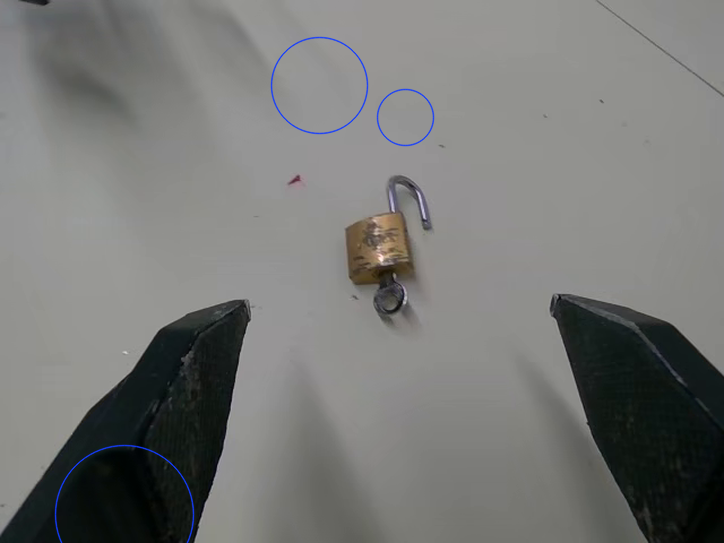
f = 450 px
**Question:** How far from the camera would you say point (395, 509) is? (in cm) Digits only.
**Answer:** 12.0

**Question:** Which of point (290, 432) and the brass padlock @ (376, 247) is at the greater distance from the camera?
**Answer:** brass padlock @ (376, 247)

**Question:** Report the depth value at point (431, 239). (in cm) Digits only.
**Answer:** 17.4

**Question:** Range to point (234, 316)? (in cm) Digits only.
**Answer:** 9.3

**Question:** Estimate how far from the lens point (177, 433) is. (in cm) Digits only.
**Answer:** 6.5

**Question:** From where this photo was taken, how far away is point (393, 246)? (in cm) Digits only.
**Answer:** 16.0

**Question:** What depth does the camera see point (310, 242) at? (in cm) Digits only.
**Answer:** 17.4

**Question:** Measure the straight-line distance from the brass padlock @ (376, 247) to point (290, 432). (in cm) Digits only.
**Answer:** 6.9

